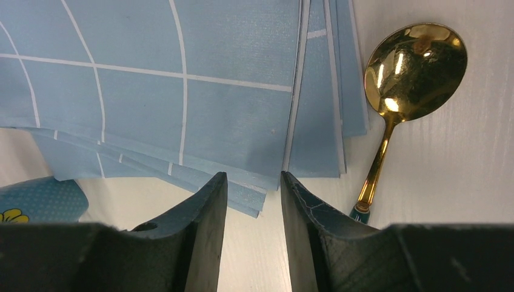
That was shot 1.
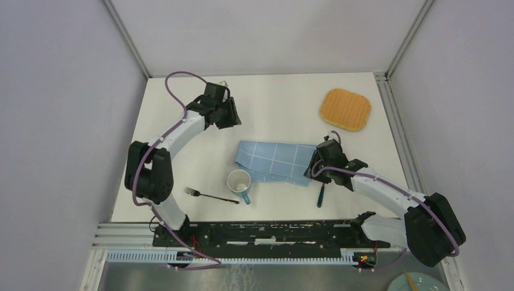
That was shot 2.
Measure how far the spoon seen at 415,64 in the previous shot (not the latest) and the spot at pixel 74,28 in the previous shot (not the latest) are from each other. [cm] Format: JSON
{"result_cm": 21.5}
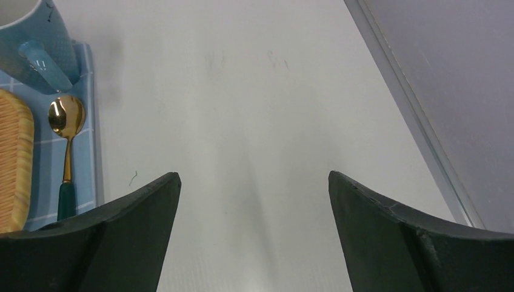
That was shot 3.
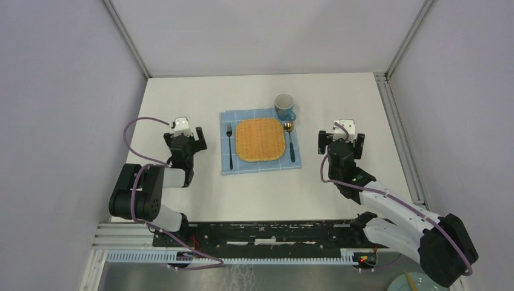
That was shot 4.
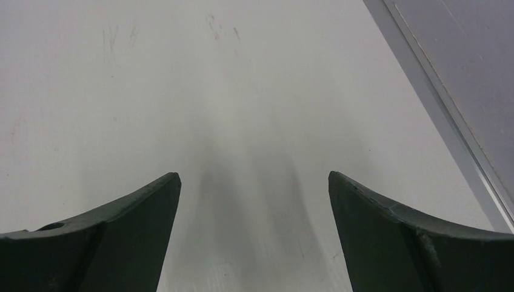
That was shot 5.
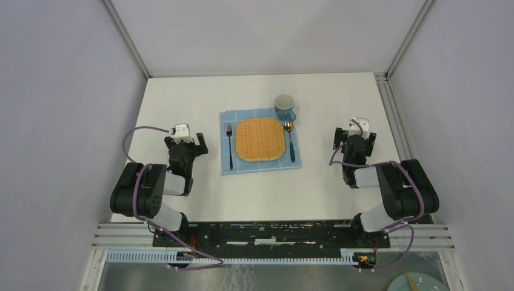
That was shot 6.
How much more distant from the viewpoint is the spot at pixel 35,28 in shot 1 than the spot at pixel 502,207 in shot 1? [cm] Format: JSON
{"result_cm": 6.2}
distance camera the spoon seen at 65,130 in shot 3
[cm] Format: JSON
{"result_cm": 27.4}
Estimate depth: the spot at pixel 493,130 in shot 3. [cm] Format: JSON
{"result_cm": 35.6}
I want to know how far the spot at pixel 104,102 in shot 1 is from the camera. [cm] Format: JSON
{"result_cm": 20.8}
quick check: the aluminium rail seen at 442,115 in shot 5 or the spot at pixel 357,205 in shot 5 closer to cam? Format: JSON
{"result": "spot at pixel 357,205 in shot 5"}
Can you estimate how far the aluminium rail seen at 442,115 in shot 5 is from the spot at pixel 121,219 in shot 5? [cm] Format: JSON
{"result_cm": 31.0}
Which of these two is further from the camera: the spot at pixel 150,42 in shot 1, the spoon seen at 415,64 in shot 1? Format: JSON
{"result": "spot at pixel 150,42 in shot 1"}
